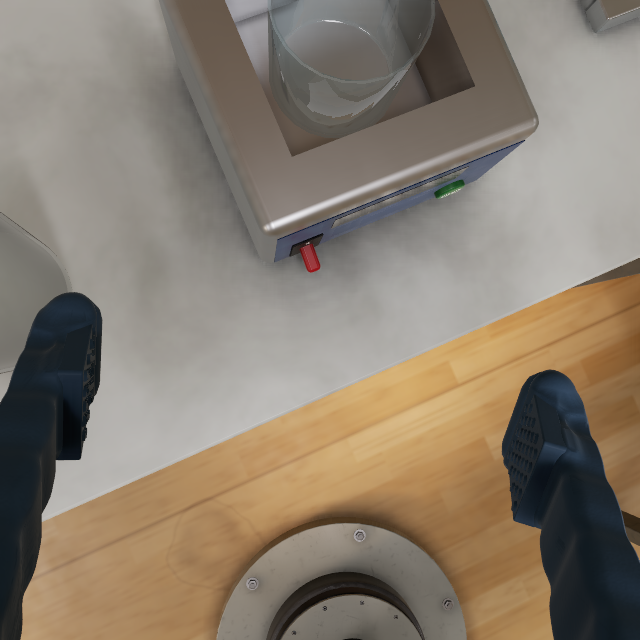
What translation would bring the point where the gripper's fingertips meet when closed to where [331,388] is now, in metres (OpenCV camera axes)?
(0.011, 0.033, 0.247)

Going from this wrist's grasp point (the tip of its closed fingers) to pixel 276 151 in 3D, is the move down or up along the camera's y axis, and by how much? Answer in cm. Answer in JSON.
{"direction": "up", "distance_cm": 11.1}

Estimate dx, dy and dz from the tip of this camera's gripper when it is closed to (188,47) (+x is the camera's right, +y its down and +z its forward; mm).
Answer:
(-71, -169, 142)

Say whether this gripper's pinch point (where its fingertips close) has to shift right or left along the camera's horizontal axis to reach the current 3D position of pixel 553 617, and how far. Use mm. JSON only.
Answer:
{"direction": "right", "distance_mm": 49}

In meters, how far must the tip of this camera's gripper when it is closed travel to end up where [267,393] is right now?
0.247

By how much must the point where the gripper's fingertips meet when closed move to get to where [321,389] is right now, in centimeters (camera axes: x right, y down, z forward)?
(0.4, 3.4, 24.6)

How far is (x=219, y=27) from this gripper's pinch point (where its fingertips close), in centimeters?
23.6

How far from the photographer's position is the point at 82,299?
0.511 ft

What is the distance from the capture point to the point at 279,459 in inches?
49.73

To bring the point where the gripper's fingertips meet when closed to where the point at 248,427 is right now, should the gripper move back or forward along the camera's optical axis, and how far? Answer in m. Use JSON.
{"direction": "forward", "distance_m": 0.239}

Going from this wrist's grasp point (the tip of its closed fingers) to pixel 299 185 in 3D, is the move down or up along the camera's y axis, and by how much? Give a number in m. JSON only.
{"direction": "up", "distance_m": 0.092}

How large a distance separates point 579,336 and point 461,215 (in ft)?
3.441

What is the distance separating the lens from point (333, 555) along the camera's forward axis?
1.217m

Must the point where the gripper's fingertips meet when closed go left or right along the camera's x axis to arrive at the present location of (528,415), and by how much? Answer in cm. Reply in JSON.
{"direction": "right", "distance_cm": 6.2}

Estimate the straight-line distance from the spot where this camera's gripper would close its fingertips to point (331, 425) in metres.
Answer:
1.125

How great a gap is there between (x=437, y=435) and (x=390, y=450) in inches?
4.49

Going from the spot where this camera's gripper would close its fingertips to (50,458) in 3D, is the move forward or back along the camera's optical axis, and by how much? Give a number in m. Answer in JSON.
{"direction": "back", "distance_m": 0.058}

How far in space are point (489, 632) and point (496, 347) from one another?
0.642 meters

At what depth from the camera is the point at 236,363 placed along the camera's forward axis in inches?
16.41

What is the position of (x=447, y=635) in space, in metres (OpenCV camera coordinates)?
(0.275, 0.680, 1.232)
